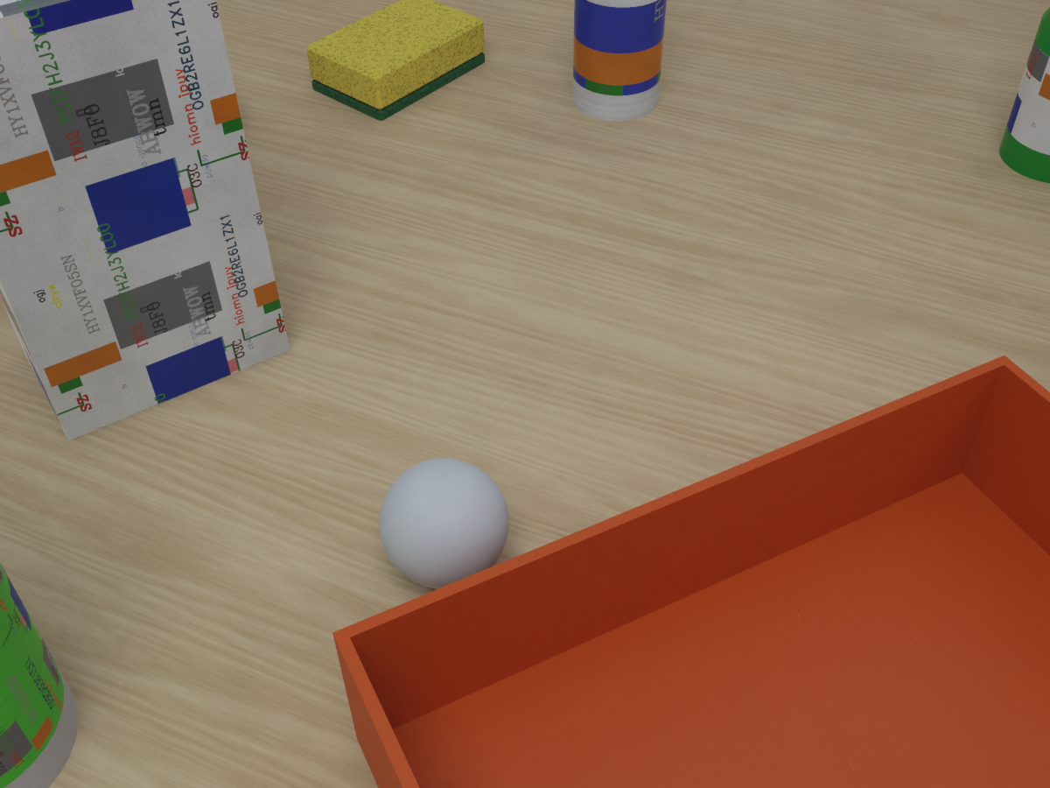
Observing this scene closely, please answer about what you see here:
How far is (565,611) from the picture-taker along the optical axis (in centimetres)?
34.3

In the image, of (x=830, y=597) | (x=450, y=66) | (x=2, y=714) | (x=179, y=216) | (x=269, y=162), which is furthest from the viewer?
(x=450, y=66)

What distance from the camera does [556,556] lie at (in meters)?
0.32

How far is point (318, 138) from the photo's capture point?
0.59m

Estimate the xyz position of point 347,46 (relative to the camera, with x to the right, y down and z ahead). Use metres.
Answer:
(-0.096, -0.187, 0.603)

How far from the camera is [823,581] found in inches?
14.85

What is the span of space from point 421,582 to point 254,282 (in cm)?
14.6

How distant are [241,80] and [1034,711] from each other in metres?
0.51

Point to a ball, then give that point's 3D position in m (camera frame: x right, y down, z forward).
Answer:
(443, 522), at (-0.026, 0.040, 0.352)

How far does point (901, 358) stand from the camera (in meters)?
0.46

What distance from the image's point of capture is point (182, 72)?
14.54 inches

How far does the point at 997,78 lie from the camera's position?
0.62 meters

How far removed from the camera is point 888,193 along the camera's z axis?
0.55m

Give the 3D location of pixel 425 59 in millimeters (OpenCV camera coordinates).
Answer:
(-54, -180, 603)

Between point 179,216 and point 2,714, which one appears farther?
point 179,216

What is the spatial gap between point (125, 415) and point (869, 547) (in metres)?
0.28

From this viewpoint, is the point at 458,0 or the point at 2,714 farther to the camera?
the point at 458,0

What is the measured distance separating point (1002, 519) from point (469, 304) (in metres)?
0.23
